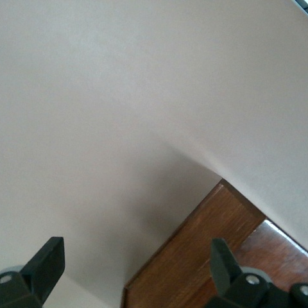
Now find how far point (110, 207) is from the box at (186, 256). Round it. Around 20 cm.
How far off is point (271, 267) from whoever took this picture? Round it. It's roughly 35 cm from the lens.
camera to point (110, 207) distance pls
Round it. Point (110, 207) sits about 55 cm away.
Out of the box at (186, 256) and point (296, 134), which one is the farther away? That's point (296, 134).
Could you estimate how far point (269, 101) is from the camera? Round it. About 52 cm from the camera.
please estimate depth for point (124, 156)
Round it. Its depth is about 54 cm.
